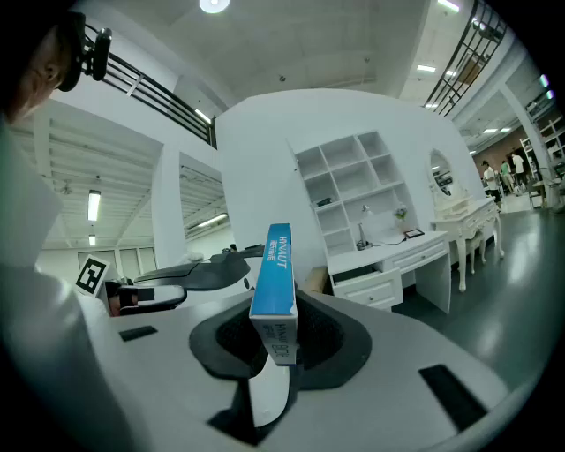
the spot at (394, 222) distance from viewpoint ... 1.199 m
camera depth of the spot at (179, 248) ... 1.030 m
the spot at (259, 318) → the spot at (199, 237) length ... 5.826 m
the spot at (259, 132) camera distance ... 1.757 m
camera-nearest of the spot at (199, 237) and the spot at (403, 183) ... the spot at (403, 183)
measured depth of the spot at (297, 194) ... 1.553 m
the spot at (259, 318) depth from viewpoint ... 0.069 m
